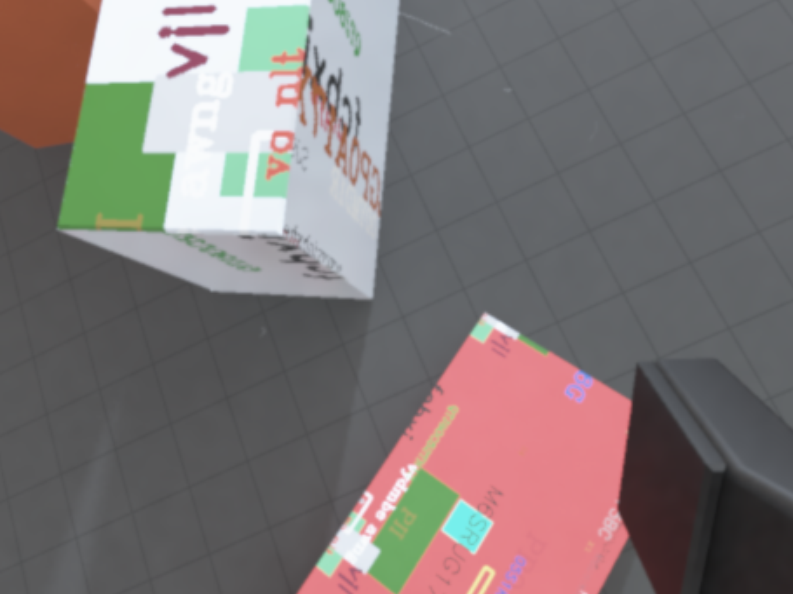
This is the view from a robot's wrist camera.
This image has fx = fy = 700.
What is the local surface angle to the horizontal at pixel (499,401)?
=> Around 12°.
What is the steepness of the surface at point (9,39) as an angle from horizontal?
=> Around 90°.
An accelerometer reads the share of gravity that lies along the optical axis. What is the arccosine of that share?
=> Around 15°.
